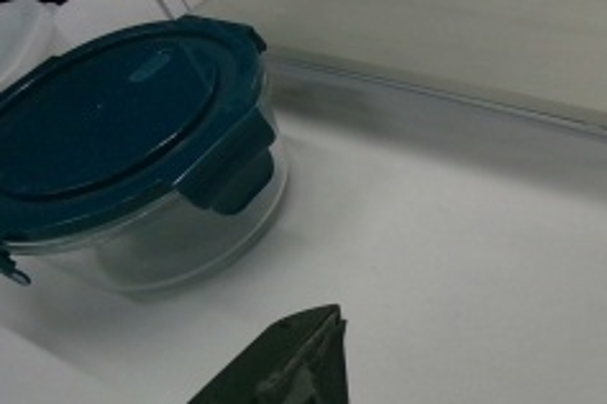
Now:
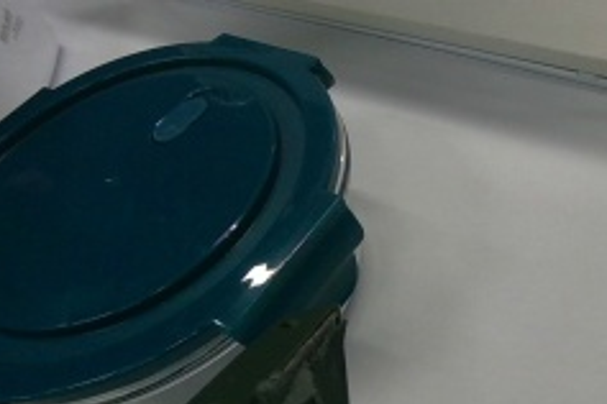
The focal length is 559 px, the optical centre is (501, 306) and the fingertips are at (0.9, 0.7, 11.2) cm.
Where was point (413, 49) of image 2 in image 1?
[431, 101]
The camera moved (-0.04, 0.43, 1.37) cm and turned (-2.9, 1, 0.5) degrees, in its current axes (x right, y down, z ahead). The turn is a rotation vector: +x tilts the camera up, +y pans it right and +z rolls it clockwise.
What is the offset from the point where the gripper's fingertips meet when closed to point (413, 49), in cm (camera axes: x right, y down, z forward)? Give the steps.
In image 1: (431, 101)
Lens distortion: small
Corrected for the turn = (431, 101) rotated by (2.9, -1, -0.5) degrees = (418, 68)
Disparity in y = 68 - 49 = 19 px
Pixels from centre = 68 - 306 = -238 px
Depth = (focal length · move down - pixels from centre · move ahead) / disparity = (559 · 0.43 - (-238) · 1.37) / 19 = (240.37 - (-326.06)) / 19 = 566.43 / 19 = 29.8 cm
Right of the camera = (x - centre x) · depth / focal length = (413 - 501) · 29.8 / 559 = -4.7 cm
Down from the camera = (y - centre y) · depth / focal length = (49 - 306) · 29.8 / 559 = -13.7 cm
From the fingertips = (right, down, depth) - fingertips = (-4.7, -13.7, 29.8) - (0.9, 0.7, 11.2) = (-5.6, -14.4, 18.6) cm
Between the fingers? no
